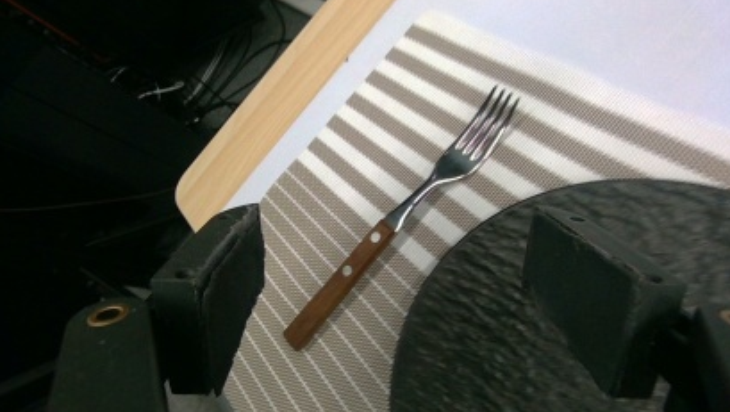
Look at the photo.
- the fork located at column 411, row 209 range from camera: 9.6 in
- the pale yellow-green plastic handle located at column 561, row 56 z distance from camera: not in frame
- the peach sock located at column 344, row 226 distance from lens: peach sock not found
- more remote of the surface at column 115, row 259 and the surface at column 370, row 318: the surface at column 115, row 259
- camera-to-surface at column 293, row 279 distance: 10.5 in
